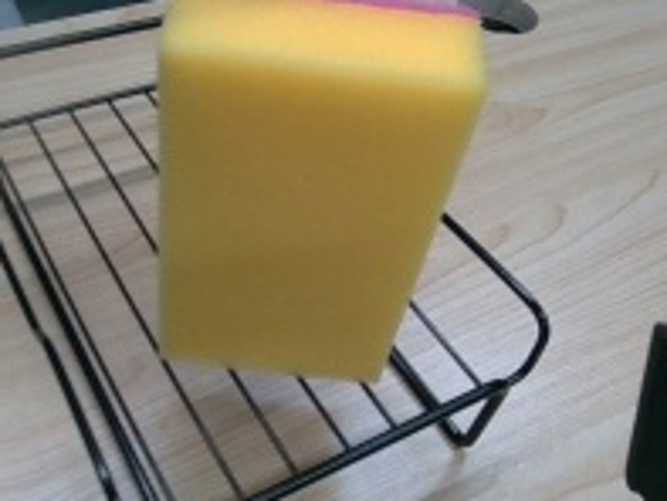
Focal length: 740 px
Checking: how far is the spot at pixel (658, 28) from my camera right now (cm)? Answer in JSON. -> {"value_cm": 50.2}
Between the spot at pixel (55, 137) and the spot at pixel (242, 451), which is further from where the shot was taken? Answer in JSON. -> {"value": "spot at pixel (55, 137)"}
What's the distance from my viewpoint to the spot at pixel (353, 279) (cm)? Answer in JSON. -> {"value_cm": 19.6}
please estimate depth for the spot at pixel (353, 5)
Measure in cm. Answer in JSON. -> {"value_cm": 16.8}
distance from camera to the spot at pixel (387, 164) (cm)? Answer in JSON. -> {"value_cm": 17.1}
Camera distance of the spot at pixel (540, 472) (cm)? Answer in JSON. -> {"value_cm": 26.3}
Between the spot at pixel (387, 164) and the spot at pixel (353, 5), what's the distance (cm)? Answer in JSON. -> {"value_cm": 3.5}
